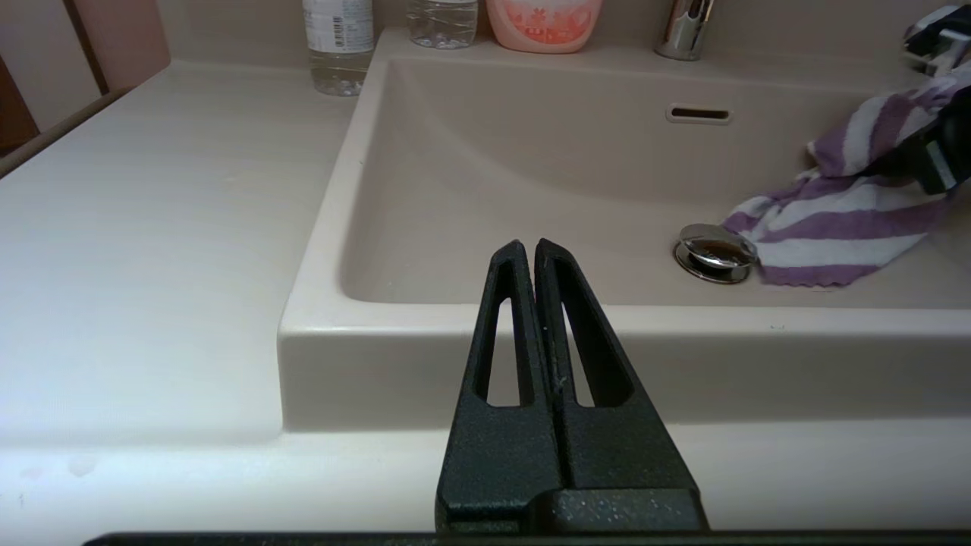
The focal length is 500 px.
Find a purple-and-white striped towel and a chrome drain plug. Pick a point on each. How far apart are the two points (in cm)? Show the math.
Purple-and-white striped towel: at (831, 226), depth ≈ 42.1 cm
Chrome drain plug: at (716, 255), depth ≈ 41.3 cm
Difference in the image plane ≈ 10.7 cm
Depth difference = 42.1 - 41.3 = 0.8 cm
Total distance = √(difference in the image plane² + depth difference²) = √(10.7² + 0.8²) = 10.7 cm
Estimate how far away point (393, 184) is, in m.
0.309
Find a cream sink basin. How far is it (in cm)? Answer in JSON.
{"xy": [510, 145], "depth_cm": 45.4}
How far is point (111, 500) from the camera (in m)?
0.172
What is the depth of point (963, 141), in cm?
34.9
